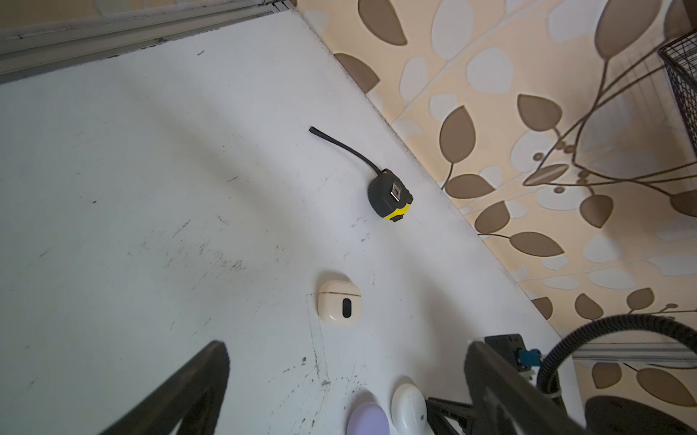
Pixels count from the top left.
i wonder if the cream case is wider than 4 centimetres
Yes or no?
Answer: Yes.
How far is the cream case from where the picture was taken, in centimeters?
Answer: Approximately 26.2 centimetres.
